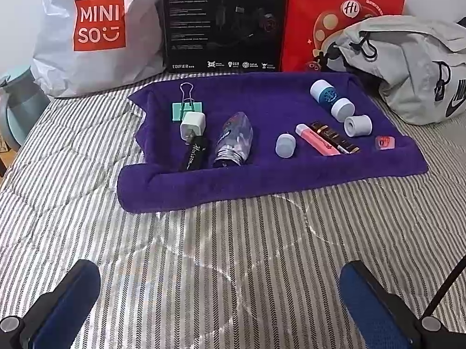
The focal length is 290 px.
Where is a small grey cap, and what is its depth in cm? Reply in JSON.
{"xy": [285, 144], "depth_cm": 33.6}
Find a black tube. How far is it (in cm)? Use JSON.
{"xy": [194, 155], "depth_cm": 32.9}
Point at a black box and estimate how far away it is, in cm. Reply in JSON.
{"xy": [224, 10], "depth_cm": 42.5}
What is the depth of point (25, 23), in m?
0.456
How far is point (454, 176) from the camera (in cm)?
33.2
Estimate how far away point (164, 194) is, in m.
0.278
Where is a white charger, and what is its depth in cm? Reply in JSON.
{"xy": [192, 126], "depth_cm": 35.0}
